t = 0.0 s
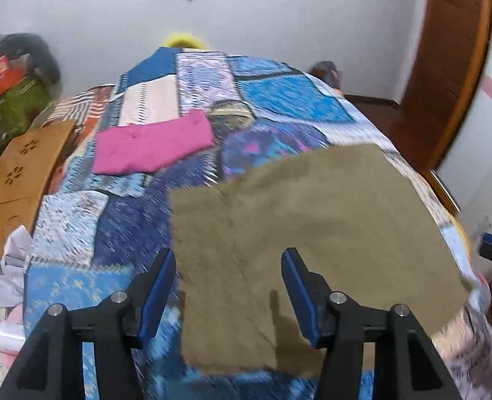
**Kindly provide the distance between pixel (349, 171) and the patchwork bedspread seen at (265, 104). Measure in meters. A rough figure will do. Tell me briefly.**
~0.28m

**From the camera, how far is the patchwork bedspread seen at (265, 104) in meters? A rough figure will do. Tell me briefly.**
0.49m or so.

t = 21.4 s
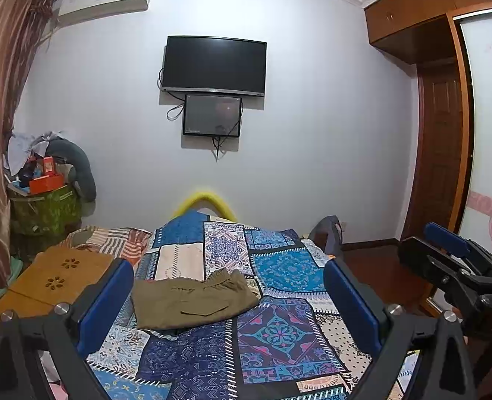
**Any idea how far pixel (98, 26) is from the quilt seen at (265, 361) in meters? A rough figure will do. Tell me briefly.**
Roughly 2.24m.

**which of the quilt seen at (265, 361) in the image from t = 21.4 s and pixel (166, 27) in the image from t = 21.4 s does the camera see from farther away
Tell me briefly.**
I think pixel (166, 27) in the image from t = 21.4 s.

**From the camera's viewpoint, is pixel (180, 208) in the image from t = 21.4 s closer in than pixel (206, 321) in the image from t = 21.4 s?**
no

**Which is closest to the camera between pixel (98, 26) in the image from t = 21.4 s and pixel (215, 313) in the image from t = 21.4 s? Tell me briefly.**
Pixel (215, 313) in the image from t = 21.4 s, it seems.

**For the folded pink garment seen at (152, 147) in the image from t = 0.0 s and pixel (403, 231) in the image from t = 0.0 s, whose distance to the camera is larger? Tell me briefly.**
The folded pink garment seen at (152, 147) in the image from t = 0.0 s is deeper.

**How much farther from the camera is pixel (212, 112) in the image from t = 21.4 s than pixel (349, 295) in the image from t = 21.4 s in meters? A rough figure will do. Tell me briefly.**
Around 1.36m, I think.

